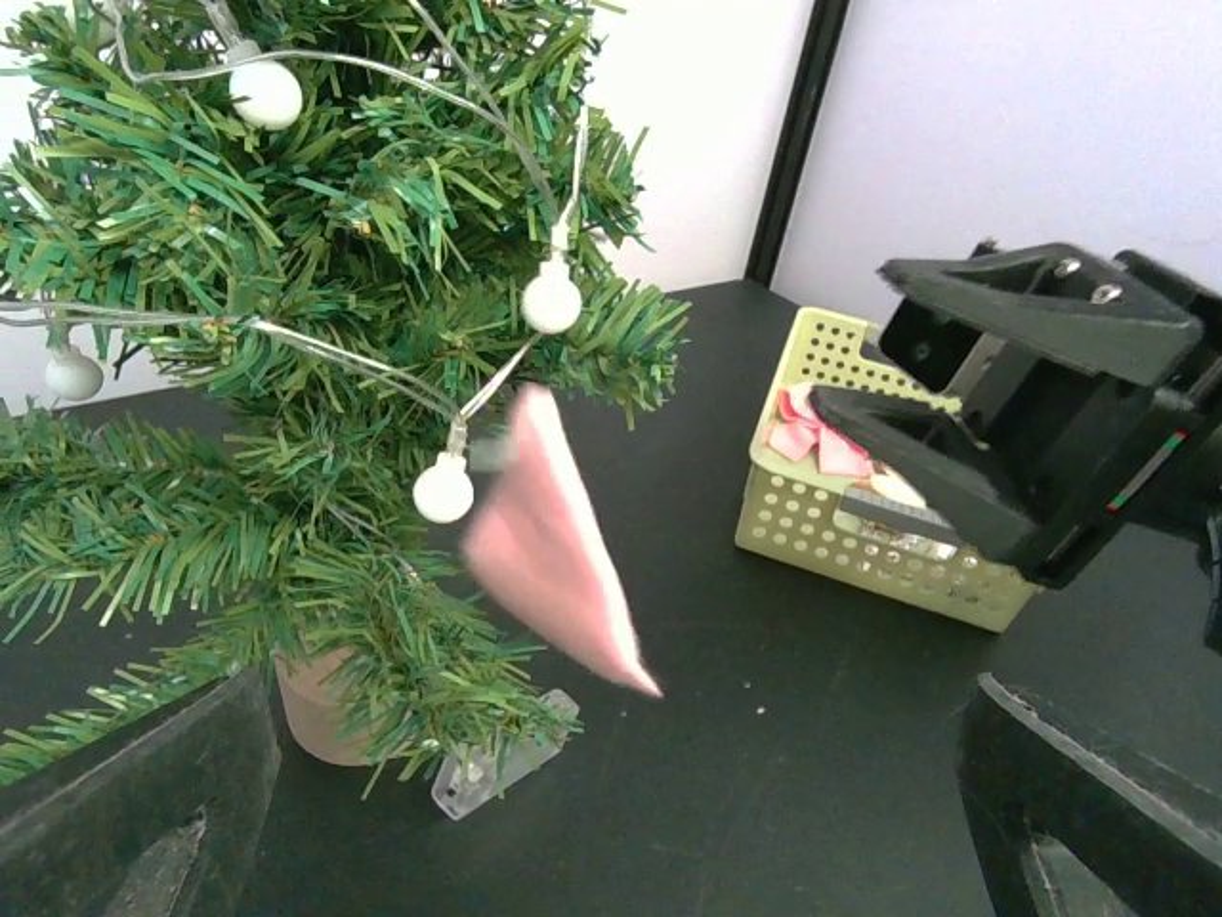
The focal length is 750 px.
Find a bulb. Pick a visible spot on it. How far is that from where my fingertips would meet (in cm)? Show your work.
Where the fingertips would meet: pixel (620, 724), depth ≈ 9.6 cm
Bulb: pixel (443, 495), depth ≈ 19.4 cm
Ahead = object depth − fingertip depth = 19.4 − 9.6 = 9.8 cm
Right of the fingertips ≈ -4.5 cm
Down from the fingertips ≈ -2.5 cm
Total distance = √(ahead² + right² + down²) = √(9.8² + (-4.5)² + (-2.5)²) = 11.1 cm
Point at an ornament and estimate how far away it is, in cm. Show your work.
Pixel: (73, 377)
Opposite edges: (52, 361), (97, 393)
Size in pixels = √((97 − 52)² + (393 − 361)²) = 55 px
Actual size ≈ 1.6 cm
Depth = focal length × actual size / size in pixels = 750 × 1.6 / 55 = 21.8 cm
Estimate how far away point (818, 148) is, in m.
0.927
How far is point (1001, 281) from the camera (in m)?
0.230
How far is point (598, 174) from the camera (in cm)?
20.3
